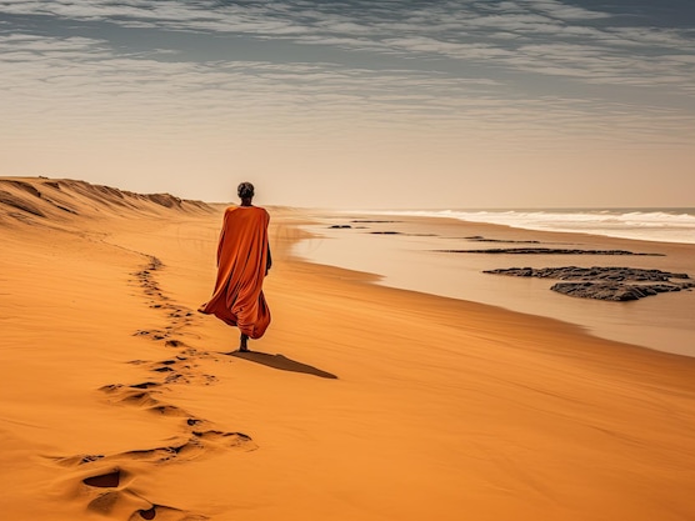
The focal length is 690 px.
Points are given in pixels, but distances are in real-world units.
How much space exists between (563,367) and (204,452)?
6132 mm

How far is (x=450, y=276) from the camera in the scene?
21465 mm

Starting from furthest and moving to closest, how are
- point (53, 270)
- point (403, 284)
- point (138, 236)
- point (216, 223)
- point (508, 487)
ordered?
point (216, 223), point (138, 236), point (403, 284), point (53, 270), point (508, 487)

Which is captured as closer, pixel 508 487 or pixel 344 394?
pixel 508 487

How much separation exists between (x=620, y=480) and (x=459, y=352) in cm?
442

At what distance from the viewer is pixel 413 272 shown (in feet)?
73.2

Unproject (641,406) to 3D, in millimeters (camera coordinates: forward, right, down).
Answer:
(7353, 3139, 1560)

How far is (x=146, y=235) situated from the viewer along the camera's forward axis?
35.8 meters

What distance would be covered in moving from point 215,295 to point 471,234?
44.0m

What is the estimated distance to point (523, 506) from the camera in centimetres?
421

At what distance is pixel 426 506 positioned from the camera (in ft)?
12.9

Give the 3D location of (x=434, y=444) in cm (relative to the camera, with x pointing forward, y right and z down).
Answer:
(521, 66, 139)

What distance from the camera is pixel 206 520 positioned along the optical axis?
3.30 m

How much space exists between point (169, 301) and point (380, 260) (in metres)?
16.4

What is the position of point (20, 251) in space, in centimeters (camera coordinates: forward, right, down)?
(1687, -809, -22)

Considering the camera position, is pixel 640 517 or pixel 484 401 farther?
pixel 484 401

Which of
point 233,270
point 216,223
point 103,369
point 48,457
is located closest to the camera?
point 48,457

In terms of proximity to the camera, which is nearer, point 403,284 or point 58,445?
point 58,445

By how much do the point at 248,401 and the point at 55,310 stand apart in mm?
4166

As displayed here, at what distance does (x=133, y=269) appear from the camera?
54.3 ft

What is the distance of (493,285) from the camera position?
63.5ft

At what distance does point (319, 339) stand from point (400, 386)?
258 cm

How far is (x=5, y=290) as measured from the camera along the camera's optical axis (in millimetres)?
9658
